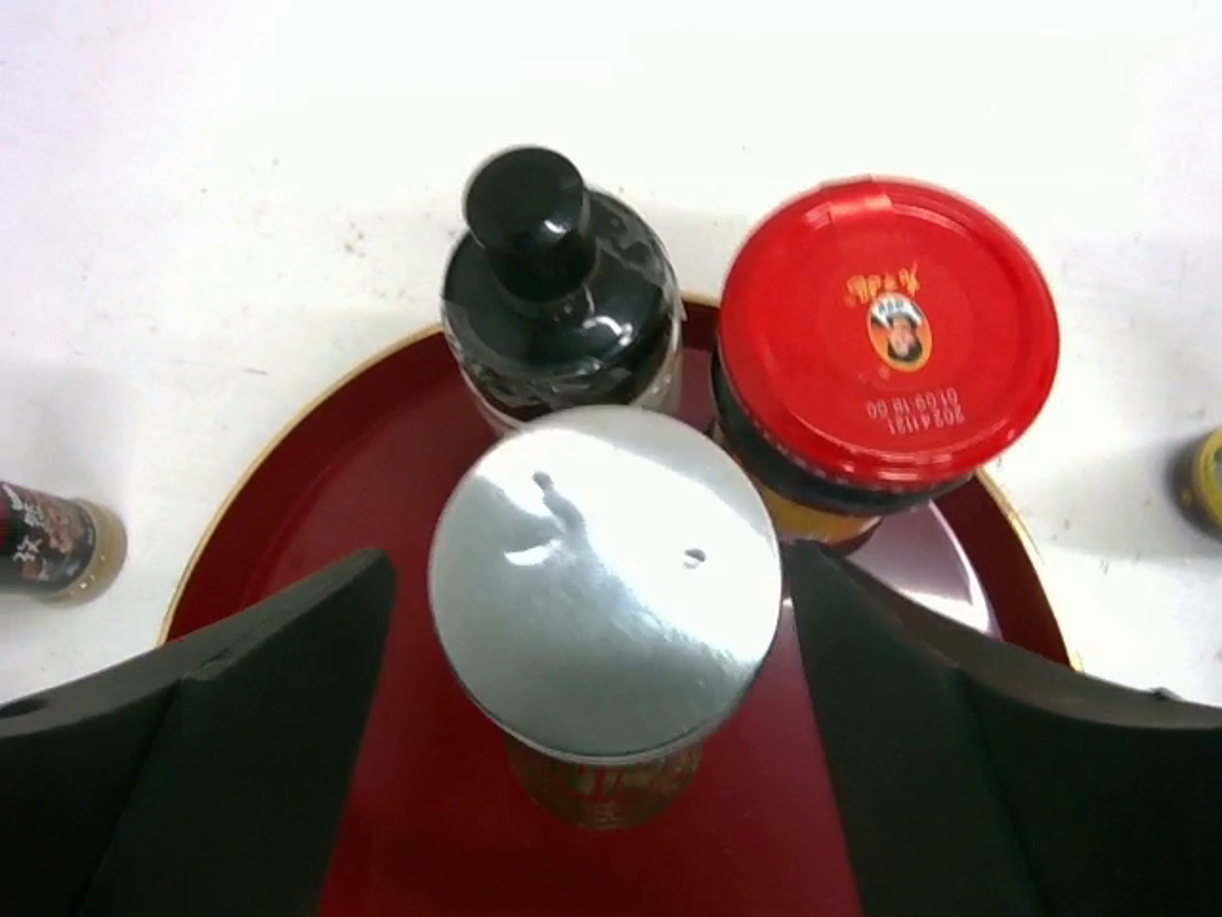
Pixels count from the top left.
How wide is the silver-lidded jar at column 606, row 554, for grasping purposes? To fit around the silver-lidded jar at column 606, row 554, the fingers should spread 5.7 cm.
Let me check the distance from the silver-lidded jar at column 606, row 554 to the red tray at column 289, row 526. The estimated distance from the red tray at column 289, row 526 to the silver-lidded jar at column 606, row 554 is 20.2 cm.
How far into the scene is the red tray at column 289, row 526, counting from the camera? The z-distance from the camera to the red tray at column 289, row 526 is 28.3 cm.
